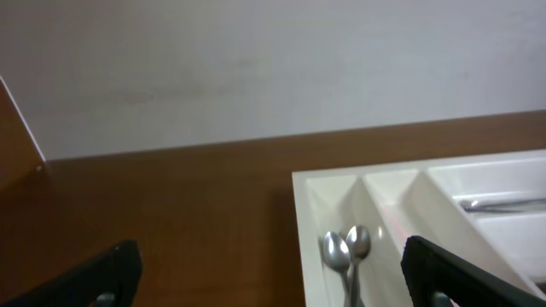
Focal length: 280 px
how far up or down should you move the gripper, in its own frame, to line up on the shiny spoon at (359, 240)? 148 mm down
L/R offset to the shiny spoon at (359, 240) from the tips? 95 mm to the right
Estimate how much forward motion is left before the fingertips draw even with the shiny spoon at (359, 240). approx. 163 mm
